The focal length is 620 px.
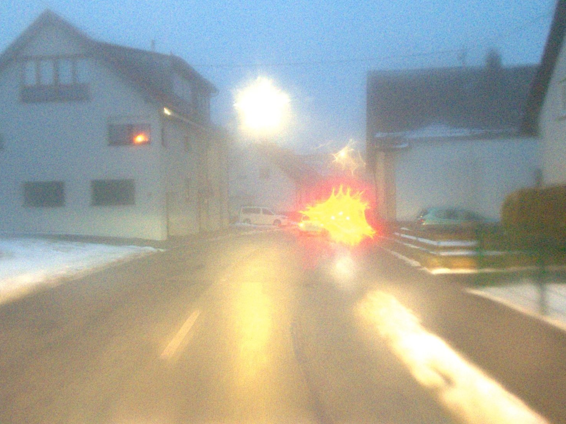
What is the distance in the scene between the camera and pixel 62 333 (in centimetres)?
718

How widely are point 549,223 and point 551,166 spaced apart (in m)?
10.1

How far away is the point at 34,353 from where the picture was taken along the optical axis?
629 centimetres

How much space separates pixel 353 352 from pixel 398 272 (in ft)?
25.3

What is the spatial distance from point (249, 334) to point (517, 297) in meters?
4.31

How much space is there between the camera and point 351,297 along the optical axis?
11369 mm

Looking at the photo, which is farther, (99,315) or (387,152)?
(387,152)

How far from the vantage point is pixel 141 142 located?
28230 mm

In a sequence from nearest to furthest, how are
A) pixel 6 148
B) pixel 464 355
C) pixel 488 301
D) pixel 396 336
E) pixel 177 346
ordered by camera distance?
pixel 464 355, pixel 177 346, pixel 396 336, pixel 488 301, pixel 6 148

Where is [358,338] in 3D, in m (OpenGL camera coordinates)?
(0.91, -1.45, -7.59)

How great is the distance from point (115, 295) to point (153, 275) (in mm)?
2900

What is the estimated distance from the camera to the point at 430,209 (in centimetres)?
2660

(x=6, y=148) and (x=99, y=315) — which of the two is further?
(x=6, y=148)

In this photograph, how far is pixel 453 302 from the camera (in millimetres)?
9844

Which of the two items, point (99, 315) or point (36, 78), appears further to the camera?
point (36, 78)

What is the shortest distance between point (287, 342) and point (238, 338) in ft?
2.19

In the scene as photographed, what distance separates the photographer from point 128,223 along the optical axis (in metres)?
28.3

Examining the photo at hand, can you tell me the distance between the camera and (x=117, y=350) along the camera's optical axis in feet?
21.5

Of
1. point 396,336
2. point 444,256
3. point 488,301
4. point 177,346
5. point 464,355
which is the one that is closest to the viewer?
point 464,355

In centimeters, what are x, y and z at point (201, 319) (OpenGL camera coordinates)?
(-112, -140, -852)

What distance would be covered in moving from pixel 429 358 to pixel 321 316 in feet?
9.02

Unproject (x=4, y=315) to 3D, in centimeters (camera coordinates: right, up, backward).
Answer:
(-370, -131, -816)

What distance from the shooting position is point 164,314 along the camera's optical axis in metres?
8.66
